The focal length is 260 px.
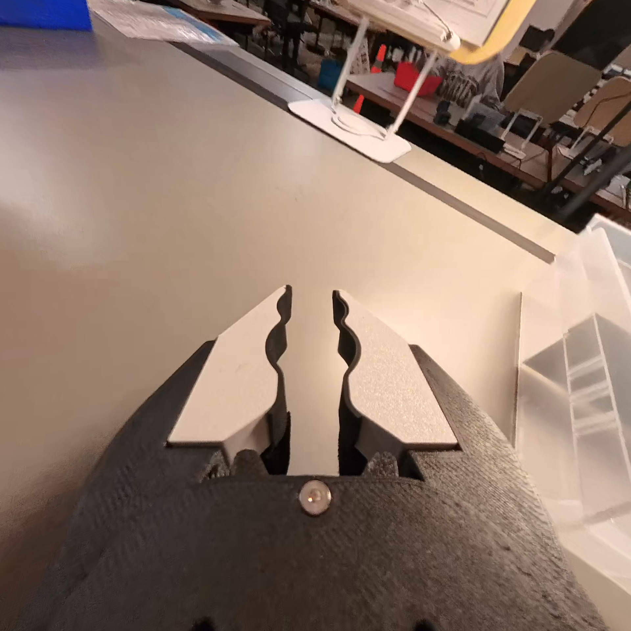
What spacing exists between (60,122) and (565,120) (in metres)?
2.542

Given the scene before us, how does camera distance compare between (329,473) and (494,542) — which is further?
(329,473)

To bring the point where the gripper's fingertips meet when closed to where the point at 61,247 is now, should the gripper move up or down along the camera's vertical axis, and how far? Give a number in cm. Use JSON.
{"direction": "up", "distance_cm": 4.0}

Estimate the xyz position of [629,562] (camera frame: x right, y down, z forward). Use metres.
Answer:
(0.155, 0.122, 0.131)

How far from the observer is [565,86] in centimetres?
125.6

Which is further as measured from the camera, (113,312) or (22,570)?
(113,312)

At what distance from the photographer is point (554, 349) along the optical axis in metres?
0.227

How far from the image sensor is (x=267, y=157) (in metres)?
0.376

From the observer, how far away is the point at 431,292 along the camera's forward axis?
0.295m

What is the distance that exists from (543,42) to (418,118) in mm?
3869

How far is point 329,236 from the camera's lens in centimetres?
30.7

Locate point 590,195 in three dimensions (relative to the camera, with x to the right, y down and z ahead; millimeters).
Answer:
(519, -227, 500)

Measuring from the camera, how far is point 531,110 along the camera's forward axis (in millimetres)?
1347

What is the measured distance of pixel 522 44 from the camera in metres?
3.446

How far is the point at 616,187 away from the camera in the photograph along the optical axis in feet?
4.548

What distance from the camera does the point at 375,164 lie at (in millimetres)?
461

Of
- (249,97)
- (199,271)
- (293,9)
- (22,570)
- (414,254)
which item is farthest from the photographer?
(293,9)

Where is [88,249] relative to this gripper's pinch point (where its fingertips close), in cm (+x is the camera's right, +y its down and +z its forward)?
(-18.1, -3.9, 5.9)

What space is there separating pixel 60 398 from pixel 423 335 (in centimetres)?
27.2

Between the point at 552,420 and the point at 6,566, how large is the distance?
0.312 meters

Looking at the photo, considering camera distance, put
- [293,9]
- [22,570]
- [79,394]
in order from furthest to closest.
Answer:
[293,9] > [79,394] > [22,570]

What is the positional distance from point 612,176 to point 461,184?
0.249 meters

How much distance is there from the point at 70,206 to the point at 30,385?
16.7 cm

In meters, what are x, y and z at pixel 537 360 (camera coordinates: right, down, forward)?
(0.202, 0.041, 0.240)

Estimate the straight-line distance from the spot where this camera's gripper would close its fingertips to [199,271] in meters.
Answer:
0.126

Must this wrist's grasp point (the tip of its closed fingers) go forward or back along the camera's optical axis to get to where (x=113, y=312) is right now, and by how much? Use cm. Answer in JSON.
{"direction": "forward", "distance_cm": 3.4}

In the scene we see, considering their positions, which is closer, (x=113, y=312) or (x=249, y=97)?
(x=113, y=312)
